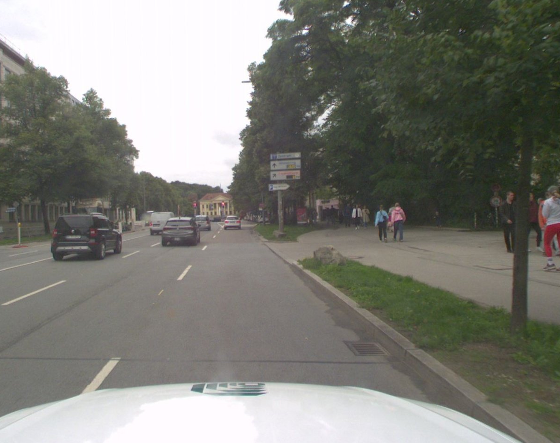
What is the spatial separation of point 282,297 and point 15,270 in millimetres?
8958

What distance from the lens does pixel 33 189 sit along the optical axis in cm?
3791

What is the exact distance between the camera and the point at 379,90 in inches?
230

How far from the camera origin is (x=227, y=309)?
7.29 m

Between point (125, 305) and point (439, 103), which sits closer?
point (439, 103)

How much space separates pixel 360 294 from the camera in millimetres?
7785

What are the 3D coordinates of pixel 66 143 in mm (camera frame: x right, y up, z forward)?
(-19759, 7096, 39291)

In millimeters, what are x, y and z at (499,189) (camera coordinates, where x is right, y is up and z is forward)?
(11804, 1750, 26683)

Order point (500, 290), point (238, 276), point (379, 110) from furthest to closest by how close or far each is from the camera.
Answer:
point (238, 276), point (500, 290), point (379, 110)

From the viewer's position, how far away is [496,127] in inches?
214

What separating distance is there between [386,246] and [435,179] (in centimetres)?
965

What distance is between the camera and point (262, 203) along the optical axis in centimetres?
4422

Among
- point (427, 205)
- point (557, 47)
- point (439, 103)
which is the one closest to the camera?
point (557, 47)

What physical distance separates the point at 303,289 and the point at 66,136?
1511 inches

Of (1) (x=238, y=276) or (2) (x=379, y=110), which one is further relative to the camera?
(1) (x=238, y=276)

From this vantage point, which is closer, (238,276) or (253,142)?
(238,276)

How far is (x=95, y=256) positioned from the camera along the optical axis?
1476 cm

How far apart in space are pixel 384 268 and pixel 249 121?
39.7 metres

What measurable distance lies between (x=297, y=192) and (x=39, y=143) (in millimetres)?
23447

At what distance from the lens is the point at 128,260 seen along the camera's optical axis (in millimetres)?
15446

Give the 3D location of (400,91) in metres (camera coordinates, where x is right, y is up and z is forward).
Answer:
(1.43, 1.57, 5.72)

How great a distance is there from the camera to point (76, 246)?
14.2 metres

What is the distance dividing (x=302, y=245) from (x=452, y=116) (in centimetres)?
1675
